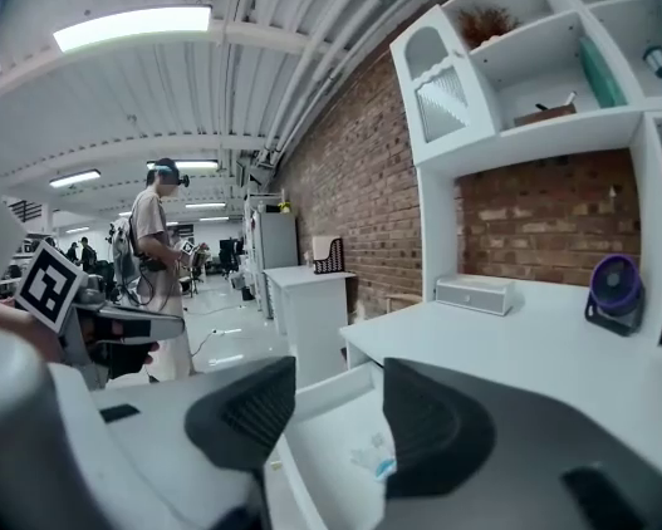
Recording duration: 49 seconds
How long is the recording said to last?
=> The recording is said to last 49 seconds.
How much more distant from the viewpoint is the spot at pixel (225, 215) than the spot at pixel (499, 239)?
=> 3.75 meters
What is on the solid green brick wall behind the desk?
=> The brick wall is reddish-brown, not green.
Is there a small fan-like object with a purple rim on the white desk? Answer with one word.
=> Yes
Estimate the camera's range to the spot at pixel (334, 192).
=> 1.74 meters
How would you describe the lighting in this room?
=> Bright, from overhead ceiling lights
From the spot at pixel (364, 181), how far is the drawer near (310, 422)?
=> 1.42 meters
